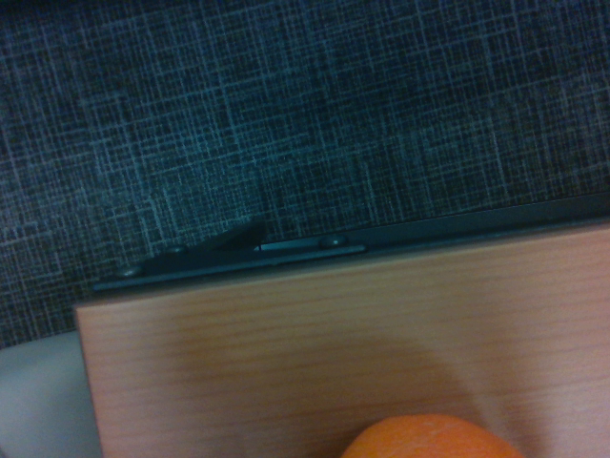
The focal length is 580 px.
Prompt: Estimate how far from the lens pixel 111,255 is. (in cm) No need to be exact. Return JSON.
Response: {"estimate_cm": 47}

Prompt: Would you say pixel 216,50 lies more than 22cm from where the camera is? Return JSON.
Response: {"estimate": true}

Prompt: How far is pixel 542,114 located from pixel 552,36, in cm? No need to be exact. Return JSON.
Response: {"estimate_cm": 6}

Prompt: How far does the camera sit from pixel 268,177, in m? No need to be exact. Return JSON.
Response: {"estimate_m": 0.47}

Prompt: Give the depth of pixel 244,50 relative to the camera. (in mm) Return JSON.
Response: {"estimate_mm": 456}

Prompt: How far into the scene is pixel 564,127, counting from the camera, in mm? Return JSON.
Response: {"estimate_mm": 469}

